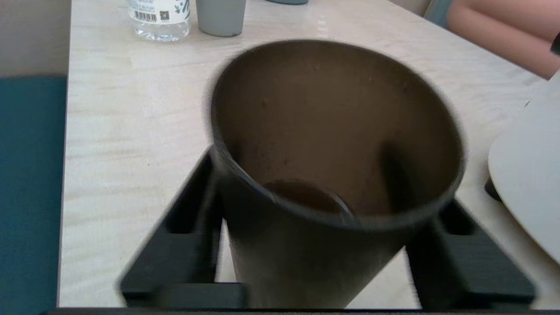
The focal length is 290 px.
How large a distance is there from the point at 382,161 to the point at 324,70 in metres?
0.046

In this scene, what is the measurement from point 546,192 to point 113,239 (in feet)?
0.897

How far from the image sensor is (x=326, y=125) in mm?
136

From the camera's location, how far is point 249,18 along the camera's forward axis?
449 millimetres

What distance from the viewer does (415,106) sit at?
0.105 meters

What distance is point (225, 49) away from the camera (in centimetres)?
35.9

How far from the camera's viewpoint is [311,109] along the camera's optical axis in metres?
0.132

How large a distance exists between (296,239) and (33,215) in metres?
0.570

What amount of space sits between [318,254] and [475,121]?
0.336 m

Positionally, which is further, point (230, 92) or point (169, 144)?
point (169, 144)

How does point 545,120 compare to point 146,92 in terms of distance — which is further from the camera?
point 146,92

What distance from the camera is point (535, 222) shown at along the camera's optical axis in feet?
0.632

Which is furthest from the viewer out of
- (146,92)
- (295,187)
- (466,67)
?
(466,67)

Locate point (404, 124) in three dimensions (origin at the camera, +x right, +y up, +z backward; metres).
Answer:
(0.048, 0.015, -0.111)

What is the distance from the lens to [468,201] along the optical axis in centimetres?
22.5

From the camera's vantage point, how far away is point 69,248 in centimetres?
15.1

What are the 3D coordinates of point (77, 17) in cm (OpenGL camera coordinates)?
(-26.1, 18.6, -36.5)

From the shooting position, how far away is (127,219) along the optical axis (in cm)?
16.7

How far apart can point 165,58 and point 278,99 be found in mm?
249

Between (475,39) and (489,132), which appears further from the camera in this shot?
(475,39)

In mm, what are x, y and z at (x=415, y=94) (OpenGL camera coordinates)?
(50, 25, -104)

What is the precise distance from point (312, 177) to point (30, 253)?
484 millimetres

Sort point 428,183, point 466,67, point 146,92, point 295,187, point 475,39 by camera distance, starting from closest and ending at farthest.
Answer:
point 428,183 < point 295,187 < point 146,92 < point 466,67 < point 475,39
